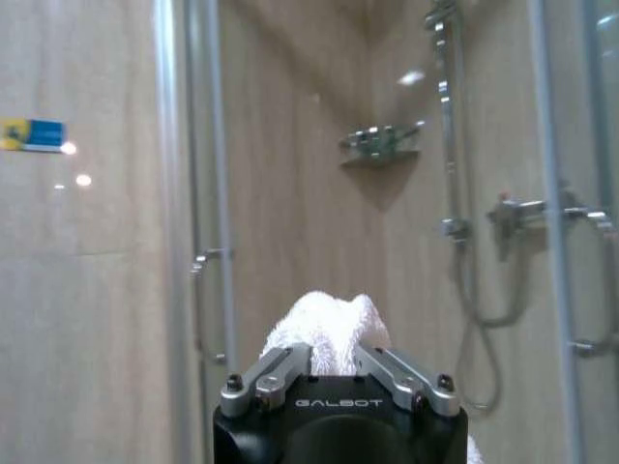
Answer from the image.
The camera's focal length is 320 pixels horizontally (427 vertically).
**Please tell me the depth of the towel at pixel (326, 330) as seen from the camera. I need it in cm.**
19.2

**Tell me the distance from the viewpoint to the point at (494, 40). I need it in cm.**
95.9

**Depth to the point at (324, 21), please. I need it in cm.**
129.4

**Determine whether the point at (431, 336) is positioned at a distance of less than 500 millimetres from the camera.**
No

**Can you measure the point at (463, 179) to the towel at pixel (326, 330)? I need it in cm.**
100.8

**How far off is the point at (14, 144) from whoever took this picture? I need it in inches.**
31.1

